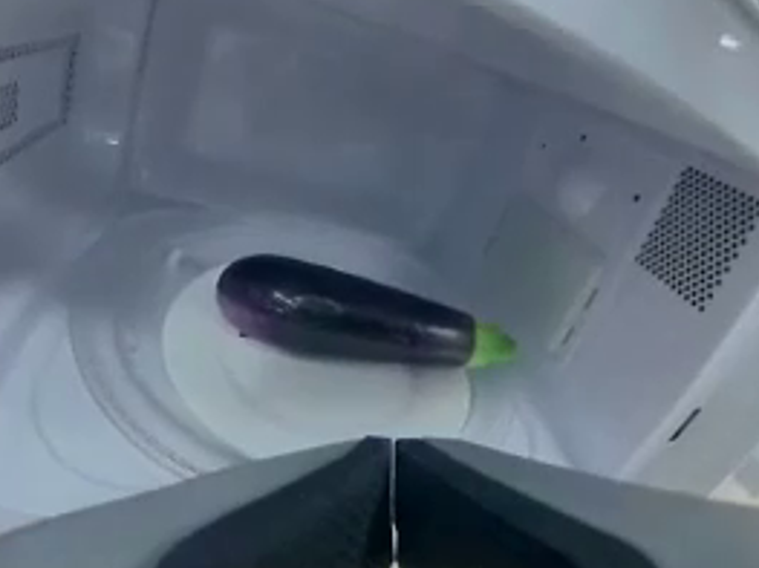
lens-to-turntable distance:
168 mm
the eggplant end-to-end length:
148 mm
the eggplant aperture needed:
41 mm
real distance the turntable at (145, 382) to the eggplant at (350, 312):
97 mm
